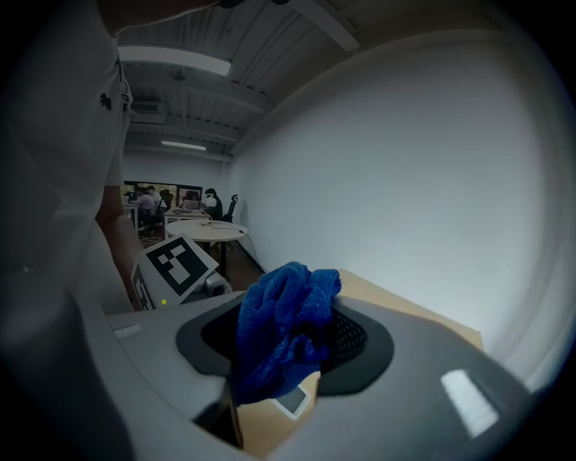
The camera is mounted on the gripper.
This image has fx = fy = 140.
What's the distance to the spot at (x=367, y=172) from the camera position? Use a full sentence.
The spot at (x=367, y=172) is at a depth of 0.78 m.
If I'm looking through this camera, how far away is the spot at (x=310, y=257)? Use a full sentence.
The spot at (x=310, y=257) lies at roughly 1.23 m from the camera.
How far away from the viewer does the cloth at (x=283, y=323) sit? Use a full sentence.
In camera coordinates, the cloth at (x=283, y=323) has a depth of 0.07 m.
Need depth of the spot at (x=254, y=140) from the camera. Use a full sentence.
The estimated depth of the spot at (x=254, y=140) from the camera is 2.28 m.
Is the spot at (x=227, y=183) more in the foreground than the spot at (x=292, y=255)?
no
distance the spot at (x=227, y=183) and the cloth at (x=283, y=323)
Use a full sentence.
The direct distance between the spot at (x=227, y=183) and the cloth at (x=283, y=323) works out to 4.35 m.
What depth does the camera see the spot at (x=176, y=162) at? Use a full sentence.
The estimated depth of the spot at (x=176, y=162) from the camera is 3.28 m.
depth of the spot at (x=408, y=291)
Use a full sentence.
Looking through the camera, the spot at (x=408, y=291) is about 0.59 m away.
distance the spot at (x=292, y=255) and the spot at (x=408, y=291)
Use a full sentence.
The distance of the spot at (x=292, y=255) from the spot at (x=408, y=291) is about 1.07 m.
